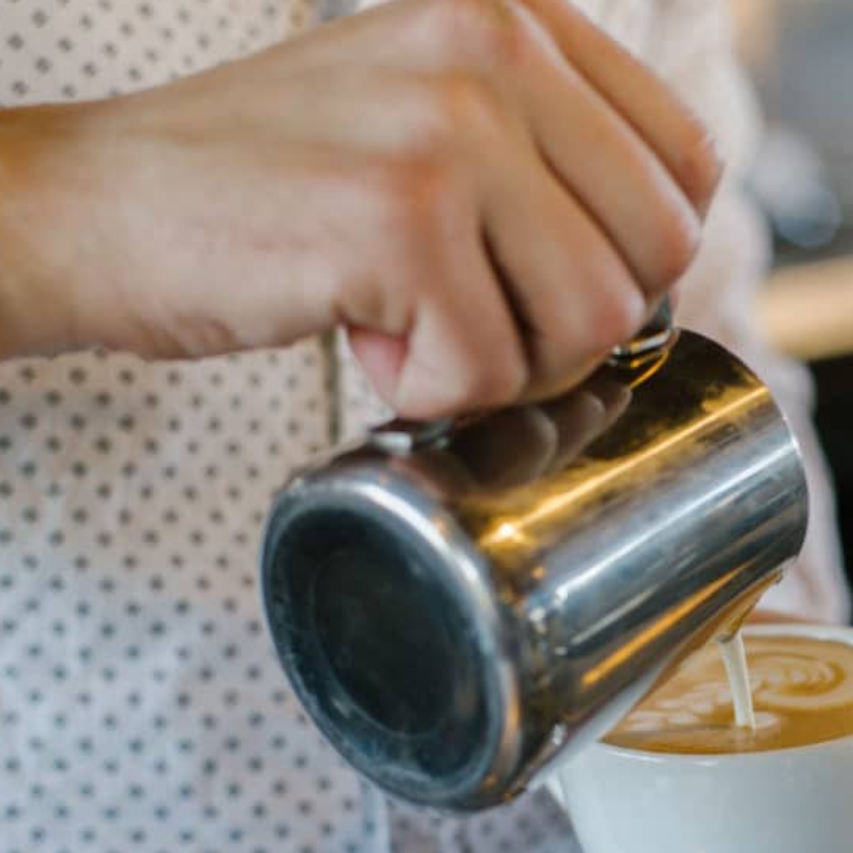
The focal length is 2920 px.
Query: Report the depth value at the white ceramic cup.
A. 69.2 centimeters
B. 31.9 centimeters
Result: A
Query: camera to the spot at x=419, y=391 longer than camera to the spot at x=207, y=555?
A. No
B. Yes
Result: A
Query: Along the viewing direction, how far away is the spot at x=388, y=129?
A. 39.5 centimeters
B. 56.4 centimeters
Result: B
